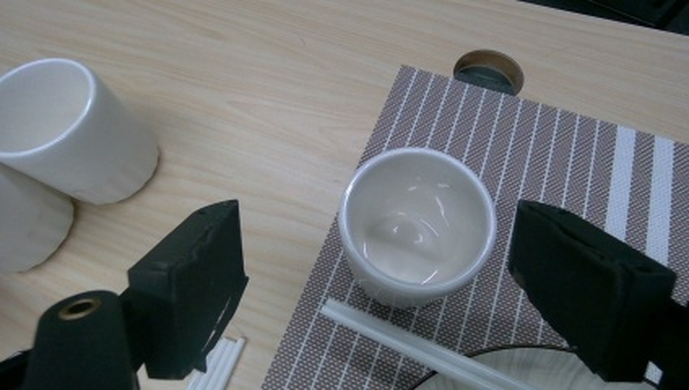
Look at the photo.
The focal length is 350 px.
Please work out how wide the small white cup @ (416, 220) is. [cm]
roughly 6.3 cm

Camera distance of the small white cup @ (416, 220) in cm?
roughly 21.1 cm

nearer the camera? the white chopstick @ (407, 333) or the striped placemat @ (569, 163)
the white chopstick

